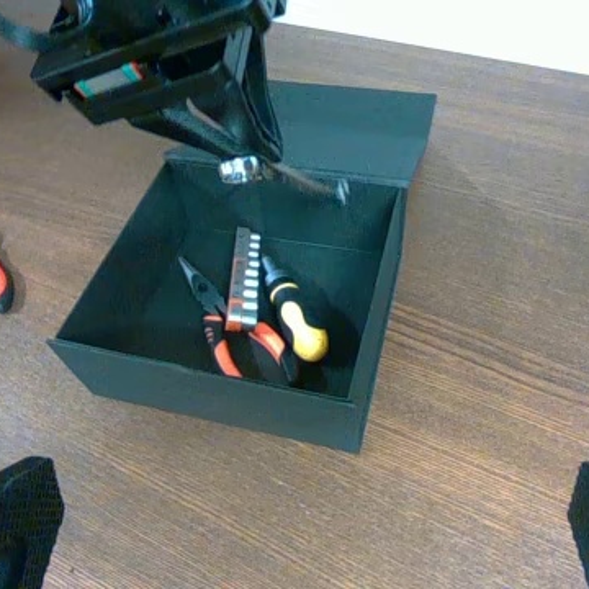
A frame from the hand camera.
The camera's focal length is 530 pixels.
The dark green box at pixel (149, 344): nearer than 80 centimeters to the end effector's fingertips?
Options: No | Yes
Yes
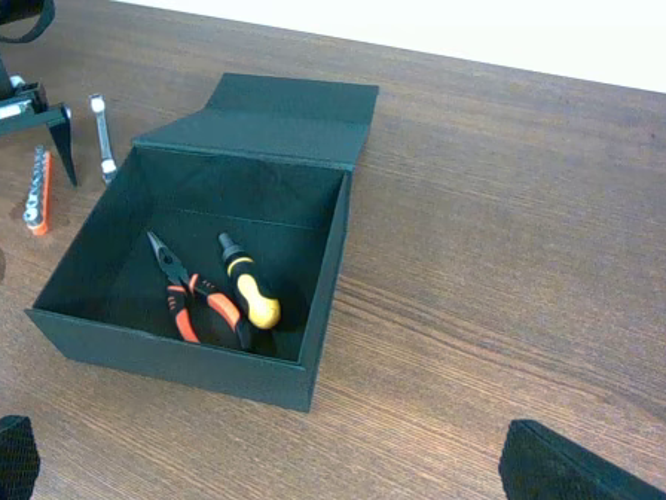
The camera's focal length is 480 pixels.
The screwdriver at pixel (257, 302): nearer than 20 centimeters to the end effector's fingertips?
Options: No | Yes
No
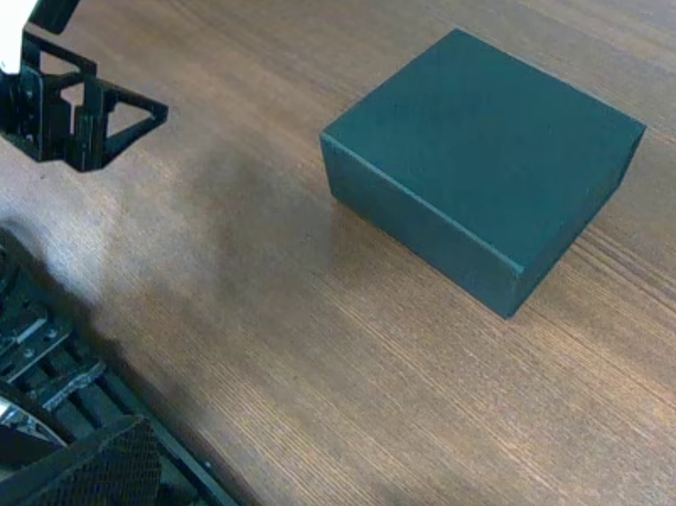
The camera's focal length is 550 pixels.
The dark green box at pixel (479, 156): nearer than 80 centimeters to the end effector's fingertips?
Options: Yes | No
Yes
